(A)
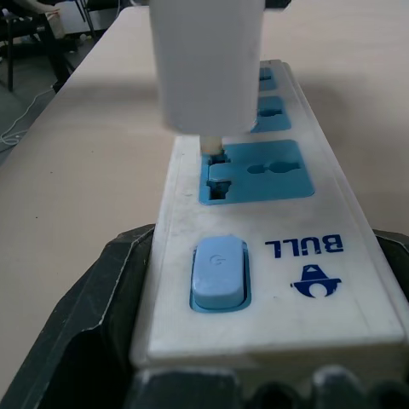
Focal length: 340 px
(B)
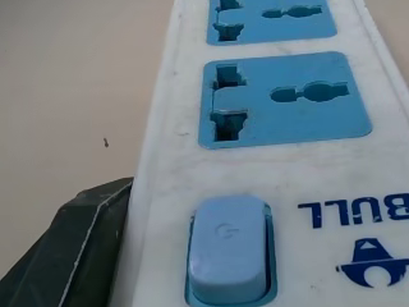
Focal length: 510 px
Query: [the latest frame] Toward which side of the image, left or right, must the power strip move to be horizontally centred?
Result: left
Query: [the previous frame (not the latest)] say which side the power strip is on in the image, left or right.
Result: right
